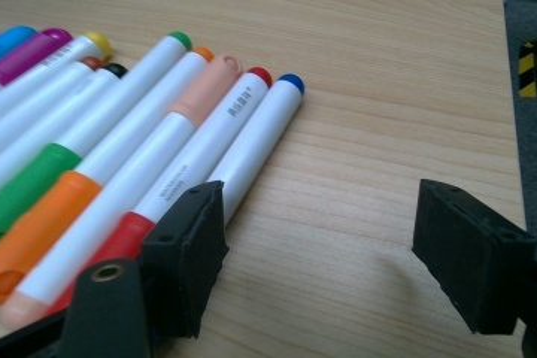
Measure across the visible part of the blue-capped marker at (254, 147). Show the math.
Real span ≈ 1.4 cm
Endpoints: (237, 136), (267, 155)
Span in pixels = √((267 − 237)² + (155 − 136)²) = 36 px
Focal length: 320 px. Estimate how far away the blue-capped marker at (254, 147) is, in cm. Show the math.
Depth = focal length × real span / span in pixels = 320 × 1.4 / 36 = 12.4 cm
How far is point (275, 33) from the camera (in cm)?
19.4
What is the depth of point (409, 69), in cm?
17.2
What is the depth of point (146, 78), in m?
0.152
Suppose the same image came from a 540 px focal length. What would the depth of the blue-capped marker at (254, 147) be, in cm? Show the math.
Depth = focal length × real span / span in pixels = 540 × 1.4 / 36 = 21.0 cm
